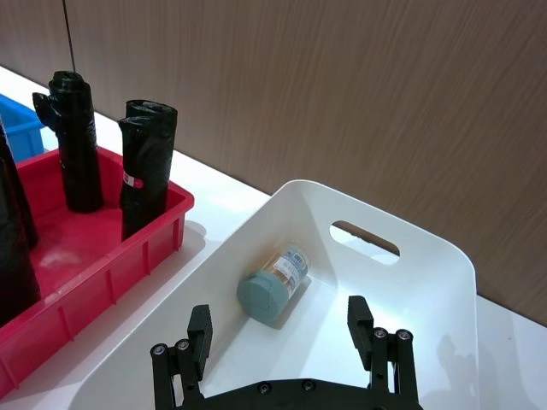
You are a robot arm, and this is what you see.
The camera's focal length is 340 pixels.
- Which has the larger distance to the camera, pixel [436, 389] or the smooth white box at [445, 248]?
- The smooth white box at [445, 248].
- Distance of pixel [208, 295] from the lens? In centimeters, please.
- 27.1 centimeters.
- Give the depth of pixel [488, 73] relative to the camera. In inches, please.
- 13.0 inches.
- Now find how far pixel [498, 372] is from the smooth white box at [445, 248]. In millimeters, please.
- 163 millimeters.
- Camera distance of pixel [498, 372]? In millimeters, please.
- 361 millimeters.
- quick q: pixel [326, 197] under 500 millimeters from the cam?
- Yes.
